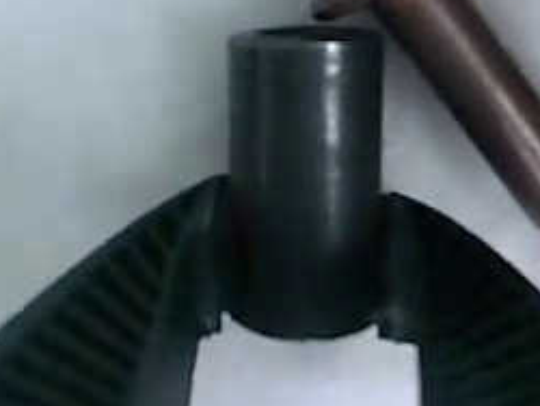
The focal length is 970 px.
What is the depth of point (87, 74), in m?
0.12
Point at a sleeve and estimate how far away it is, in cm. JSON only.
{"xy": [305, 134], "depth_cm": 10.5}
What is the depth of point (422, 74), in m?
0.11
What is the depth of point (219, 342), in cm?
12.0
